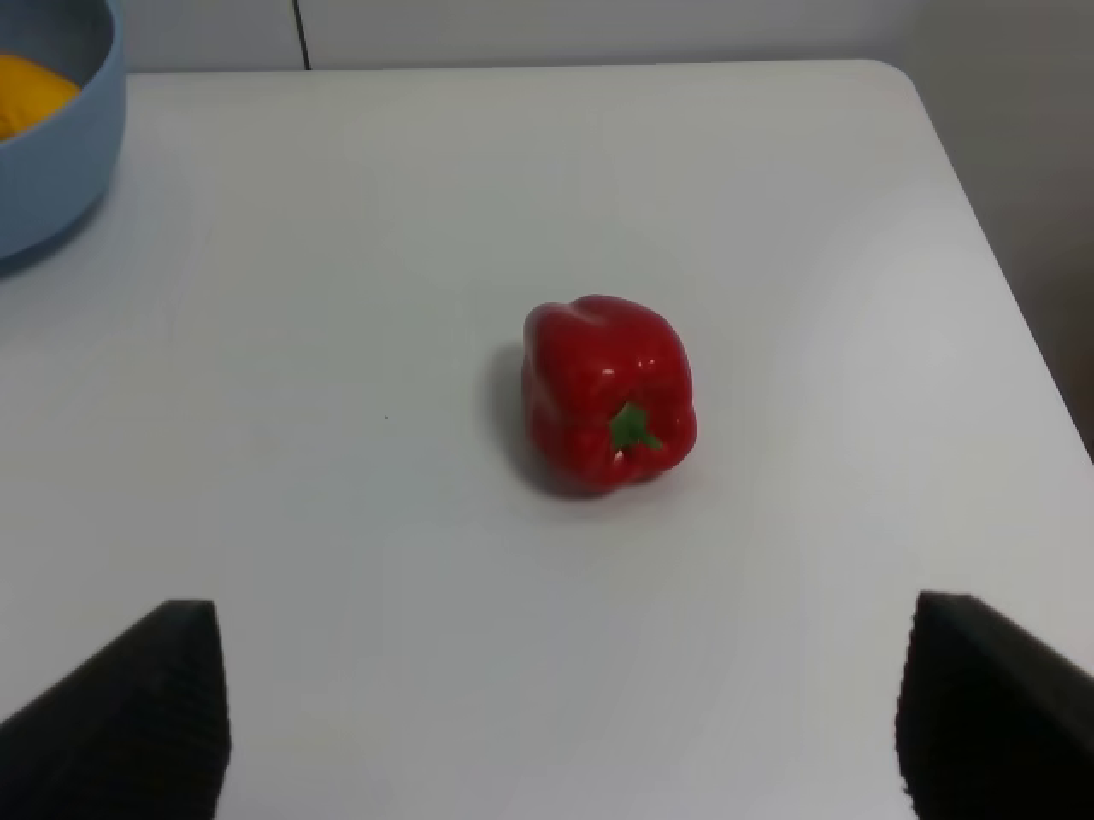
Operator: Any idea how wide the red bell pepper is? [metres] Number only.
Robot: 0.074
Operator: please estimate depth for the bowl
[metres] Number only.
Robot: 0.493
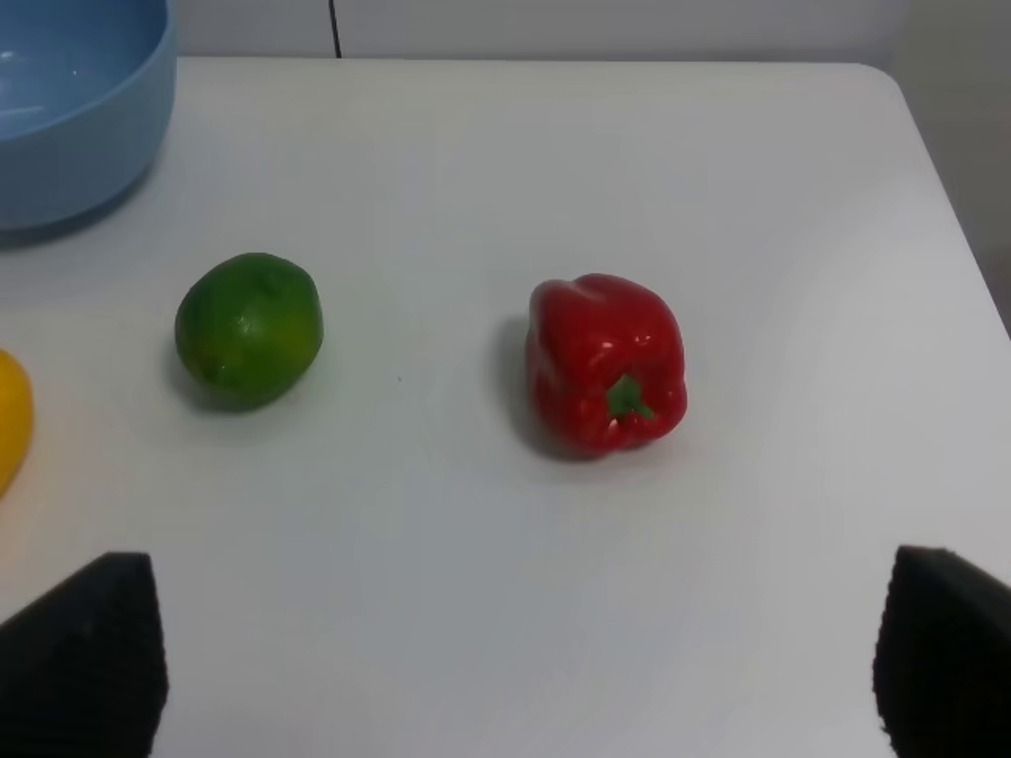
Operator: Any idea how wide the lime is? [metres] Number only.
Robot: 0.075
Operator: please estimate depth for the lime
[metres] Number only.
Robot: 0.441
